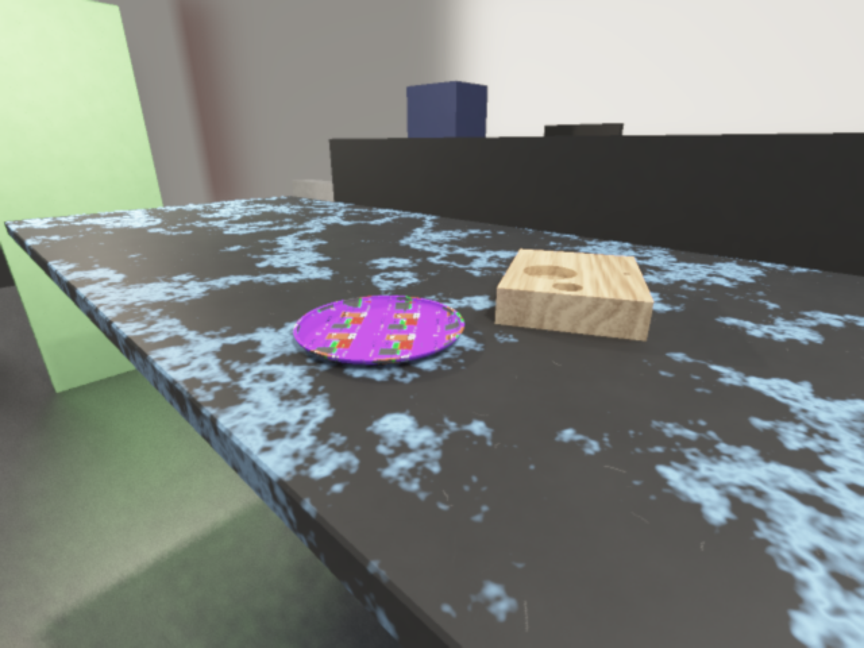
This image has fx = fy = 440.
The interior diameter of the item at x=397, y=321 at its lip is 14 centimetres.
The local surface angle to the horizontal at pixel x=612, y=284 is 0 deg.
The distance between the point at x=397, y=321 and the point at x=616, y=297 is 19 centimetres.
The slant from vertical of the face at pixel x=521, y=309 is 0 deg.
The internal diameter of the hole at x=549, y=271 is 5 centimetres.
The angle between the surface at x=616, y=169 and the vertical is 0 deg.
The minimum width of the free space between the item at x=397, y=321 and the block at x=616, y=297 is 3 centimetres.
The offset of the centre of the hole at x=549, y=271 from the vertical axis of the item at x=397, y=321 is 18 centimetres.
